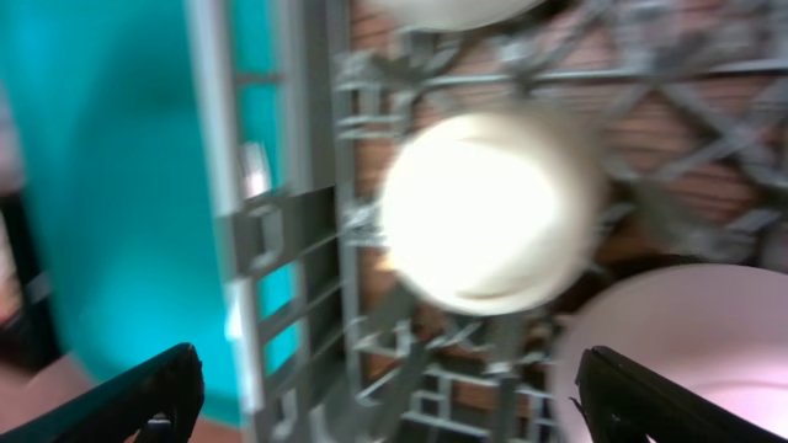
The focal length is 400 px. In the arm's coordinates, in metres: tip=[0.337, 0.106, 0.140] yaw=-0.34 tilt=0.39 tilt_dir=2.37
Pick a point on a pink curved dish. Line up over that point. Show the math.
Pink curved dish: at (693, 318)
Spot straight below the gripper: (479, 222)
Gap right in the picture ≈ 0.082 m
Gap up in the picture ≈ -0.006 m
Picture right, in the arm's axes = (cos(yaw), sin(yaw)) = (cos(-0.34), sin(-0.34)) = (0.943, -0.333)
Picture up, in the arm's axes = (-sin(yaw), cos(yaw)) = (0.333, 0.943)
Move = gap right × picture right + gap up × picture up = 0.082 × (0.943, -0.333) + (-0.006) × (0.333, 0.943) = (0.075, -0.033) m
Target = tip + move = (0.337, 0.106) + (0.075, -0.033) = (0.412, 0.073) m
Distance to move = √(0.075² + (-0.033)²) = 0.082 m
Lined up before moving (within 0.02 m)? 0.082 ≥ 0.02, so no
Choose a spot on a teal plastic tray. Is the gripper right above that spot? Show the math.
Teal plastic tray: at (96, 65)
Spot straight below the gripper: (479, 222)
Gap right in the picture ≈ -0.300 m
Gap up in the picture ≈ 0.092 m
Picture right, in the arm's axes = (cos(yaw), sin(yaw)) = (cos(-0.34), sin(-0.34)) = (0.943, -0.333)
Picture up, in the arm's axes = (-sin(yaw), cos(yaw)) = (0.333, 0.943)
Move = gap right × picture right + gap up × picture up = -0.300 × (0.943, -0.333) + 0.092 × (0.333, 0.943) = (-0.252, 0.187) m
Target = tip + move = (0.337, 0.106) + (-0.252, 0.187) = (0.085, 0.293) m
Distance to move = √((-0.252)² + 0.187²) = 0.314 m
Lined up (within 0.02 m)? 0.314 ≥ 0.02, so no
